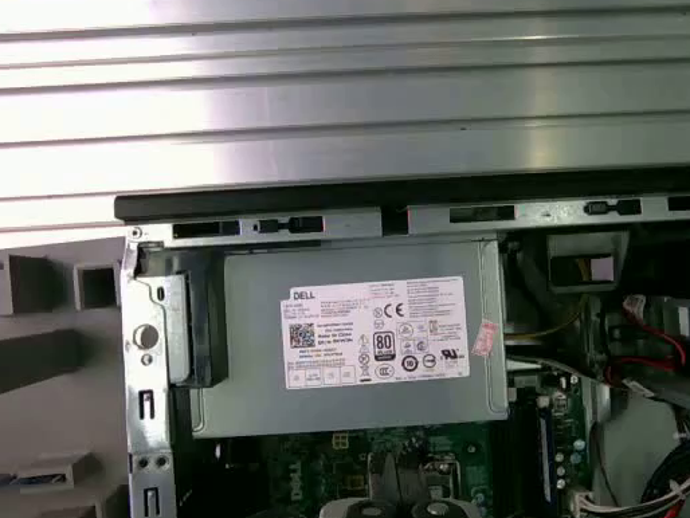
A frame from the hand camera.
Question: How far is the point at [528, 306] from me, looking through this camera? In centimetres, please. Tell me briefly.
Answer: Looks like 37.2 centimeters.

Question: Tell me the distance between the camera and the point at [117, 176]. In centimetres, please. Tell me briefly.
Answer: 38.7 centimeters.

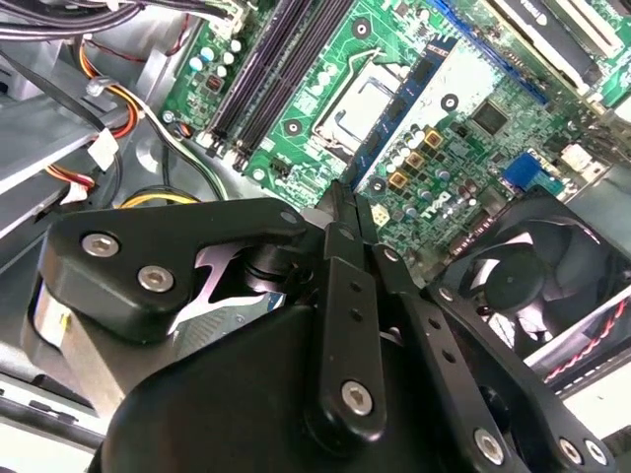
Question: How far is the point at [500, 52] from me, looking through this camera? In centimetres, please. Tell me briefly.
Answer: Looks like 22.1 centimeters.

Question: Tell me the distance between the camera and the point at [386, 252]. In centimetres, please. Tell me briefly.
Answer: 12.4 centimeters.

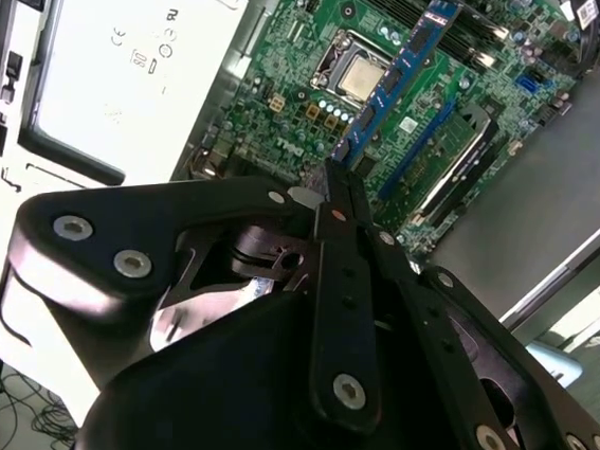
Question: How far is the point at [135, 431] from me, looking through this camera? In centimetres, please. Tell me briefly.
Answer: Looks like 5.3 centimeters.

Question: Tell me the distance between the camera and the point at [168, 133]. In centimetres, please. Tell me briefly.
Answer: 22.8 centimeters.

